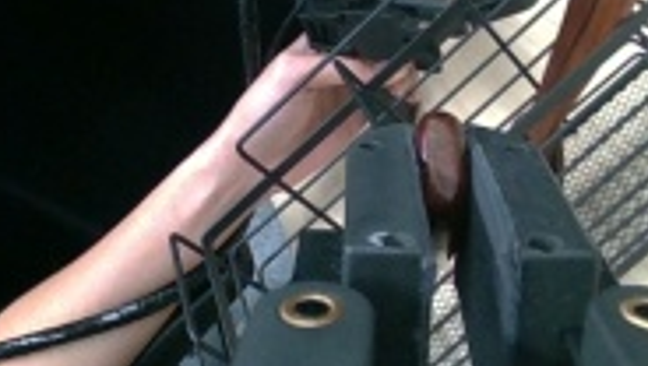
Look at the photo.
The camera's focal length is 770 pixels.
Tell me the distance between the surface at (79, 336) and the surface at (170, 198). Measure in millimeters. Looks like 94 millimeters.
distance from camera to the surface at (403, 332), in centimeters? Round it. I'd estimate 8 centimeters.
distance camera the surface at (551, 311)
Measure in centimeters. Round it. Around 7 centimeters.
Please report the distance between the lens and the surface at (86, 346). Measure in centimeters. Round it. 46 centimeters.
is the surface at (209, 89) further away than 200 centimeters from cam no
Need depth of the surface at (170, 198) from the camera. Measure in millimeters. Its depth is about 459 millimeters.
